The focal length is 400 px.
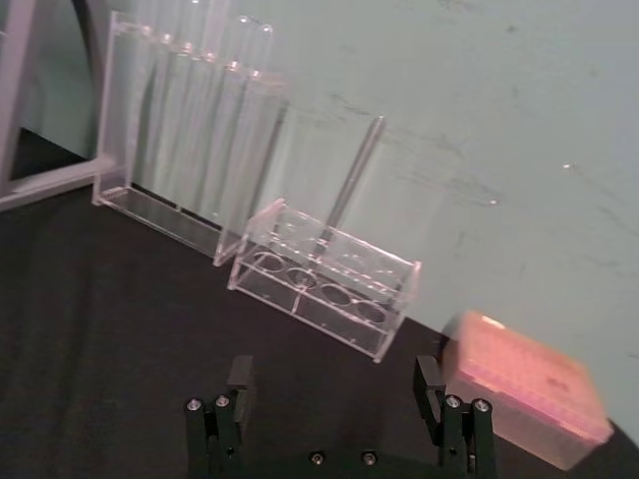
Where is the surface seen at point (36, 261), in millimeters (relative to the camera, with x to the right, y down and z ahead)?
(-229, 18, 319)

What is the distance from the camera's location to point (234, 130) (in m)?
0.419

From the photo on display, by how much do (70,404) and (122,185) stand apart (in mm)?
272

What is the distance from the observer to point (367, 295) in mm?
430

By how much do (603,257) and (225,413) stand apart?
0.364 metres

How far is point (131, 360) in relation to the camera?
273 millimetres

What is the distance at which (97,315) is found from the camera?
0.295 metres

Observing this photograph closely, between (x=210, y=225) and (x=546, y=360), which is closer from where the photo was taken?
(x=546, y=360)

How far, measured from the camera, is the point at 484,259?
38.9cm

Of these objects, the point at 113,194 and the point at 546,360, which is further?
the point at 113,194

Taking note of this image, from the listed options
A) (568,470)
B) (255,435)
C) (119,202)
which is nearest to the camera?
(255,435)

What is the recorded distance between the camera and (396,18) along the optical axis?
0.338m

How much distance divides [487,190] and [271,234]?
22.2cm

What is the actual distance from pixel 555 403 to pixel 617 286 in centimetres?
13.2

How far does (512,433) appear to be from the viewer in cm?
32.4

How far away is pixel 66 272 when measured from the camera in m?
0.320

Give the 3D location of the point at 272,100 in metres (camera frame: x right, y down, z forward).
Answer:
(-0.047, -0.138, 0.395)

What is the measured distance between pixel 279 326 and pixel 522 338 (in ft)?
0.740

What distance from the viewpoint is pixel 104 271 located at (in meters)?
0.336

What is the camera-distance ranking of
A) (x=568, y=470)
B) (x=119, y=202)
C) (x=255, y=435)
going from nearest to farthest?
(x=255, y=435), (x=568, y=470), (x=119, y=202)

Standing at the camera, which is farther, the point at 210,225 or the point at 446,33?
the point at 210,225

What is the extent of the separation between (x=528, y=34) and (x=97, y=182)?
417 mm

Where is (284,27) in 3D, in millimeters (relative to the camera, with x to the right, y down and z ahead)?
(-33, -196, 370)
